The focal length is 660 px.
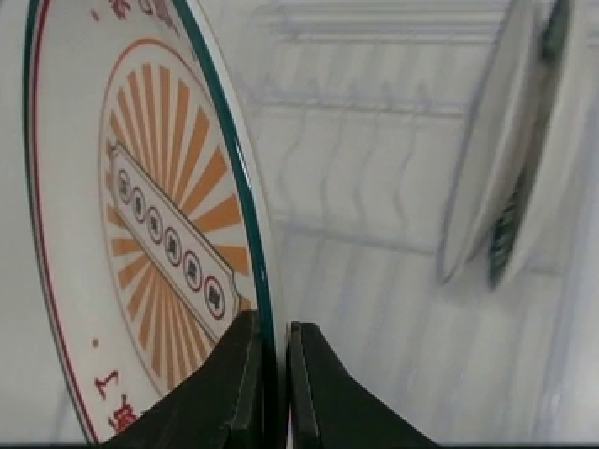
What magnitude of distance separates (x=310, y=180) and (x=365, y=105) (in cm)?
7.7

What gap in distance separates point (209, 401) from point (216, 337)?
92 millimetres

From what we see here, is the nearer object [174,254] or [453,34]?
[174,254]

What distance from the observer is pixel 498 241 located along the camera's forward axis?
33.6 cm

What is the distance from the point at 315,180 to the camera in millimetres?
543

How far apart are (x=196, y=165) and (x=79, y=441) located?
457 millimetres

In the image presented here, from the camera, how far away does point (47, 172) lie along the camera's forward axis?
248 millimetres

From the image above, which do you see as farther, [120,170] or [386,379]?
[386,379]

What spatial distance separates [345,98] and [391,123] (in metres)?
0.049

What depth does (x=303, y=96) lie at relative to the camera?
57.4 cm

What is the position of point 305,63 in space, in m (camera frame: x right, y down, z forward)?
(0.005, -0.141, 0.584)

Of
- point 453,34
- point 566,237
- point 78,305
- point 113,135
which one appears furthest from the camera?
point 453,34

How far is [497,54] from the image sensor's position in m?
0.404

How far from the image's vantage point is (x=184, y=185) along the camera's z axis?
0.617ft

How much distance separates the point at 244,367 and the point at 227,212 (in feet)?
0.209

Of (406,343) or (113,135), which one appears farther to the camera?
(406,343)

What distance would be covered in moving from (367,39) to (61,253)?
1.256 ft

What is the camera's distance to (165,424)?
86 millimetres

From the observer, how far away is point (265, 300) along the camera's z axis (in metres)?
0.131

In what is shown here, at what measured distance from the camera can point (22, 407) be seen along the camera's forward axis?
59.5 centimetres

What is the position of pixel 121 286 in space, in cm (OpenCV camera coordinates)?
(-6.5, 2.3, 24.0)

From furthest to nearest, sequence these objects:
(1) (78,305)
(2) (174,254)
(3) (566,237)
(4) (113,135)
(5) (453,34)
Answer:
(5) (453,34), (3) (566,237), (1) (78,305), (4) (113,135), (2) (174,254)

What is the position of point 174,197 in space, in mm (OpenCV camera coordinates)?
(-37, -8, 195)
